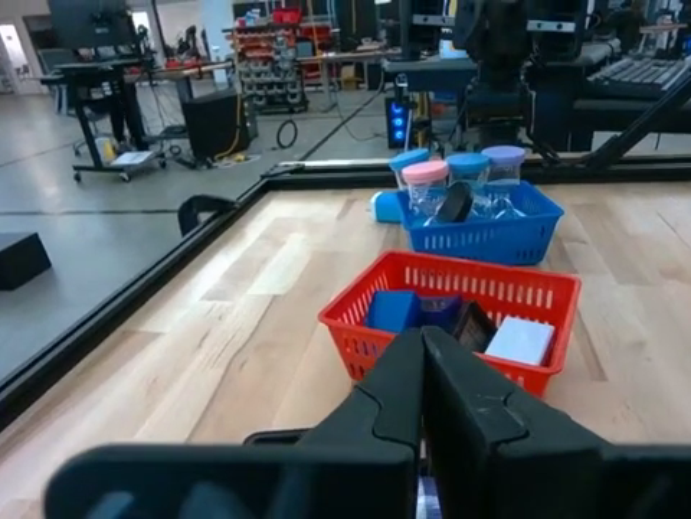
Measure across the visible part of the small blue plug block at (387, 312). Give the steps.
True size ≈ 3.8 cm
Edge pixels: (369, 312), (421, 312)
Apparent size = 421 − 369 = 52 px
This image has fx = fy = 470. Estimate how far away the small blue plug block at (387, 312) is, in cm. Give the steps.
Depth = focal length × true size ÷ apparent size = 470 × 3.8 ÷ 52 = 34.3 cm
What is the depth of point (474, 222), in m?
0.435
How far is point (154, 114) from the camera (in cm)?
459.9
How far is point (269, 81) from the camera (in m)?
5.025
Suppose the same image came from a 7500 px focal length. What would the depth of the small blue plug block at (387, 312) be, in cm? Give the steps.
Depth = focal length × true size ÷ apparent size = 7500 × 3.8 ÷ 52 = 548.1 cm
